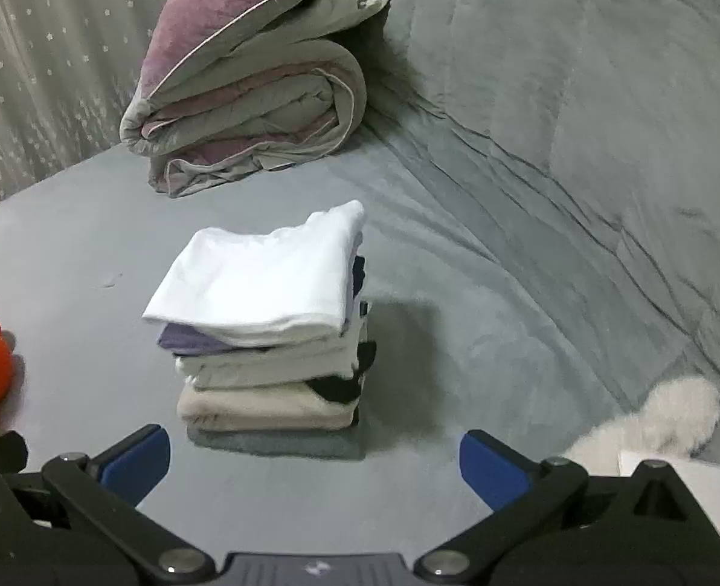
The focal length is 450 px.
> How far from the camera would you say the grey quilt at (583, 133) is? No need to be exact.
About 485 millimetres from the camera.
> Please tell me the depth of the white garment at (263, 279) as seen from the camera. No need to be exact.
I'd estimate 382 millimetres.
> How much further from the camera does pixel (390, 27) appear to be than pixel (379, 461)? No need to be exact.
By about 403 millimetres.
